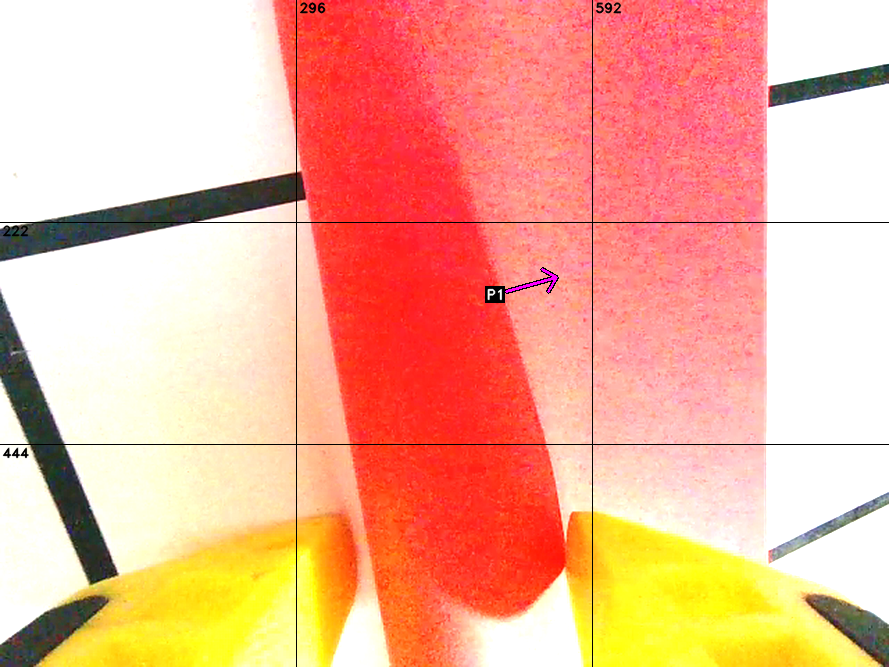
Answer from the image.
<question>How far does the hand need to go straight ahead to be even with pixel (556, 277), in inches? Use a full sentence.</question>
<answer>The approach depth from the fingertips to pixel (556, 277) is about 0.6 inches.</answer>
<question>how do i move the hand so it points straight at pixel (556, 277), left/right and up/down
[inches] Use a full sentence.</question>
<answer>The planar move that aligns the end effector with pixel (556, 277) is 0.7 inches to the right and 1.6 inches up.</answer>
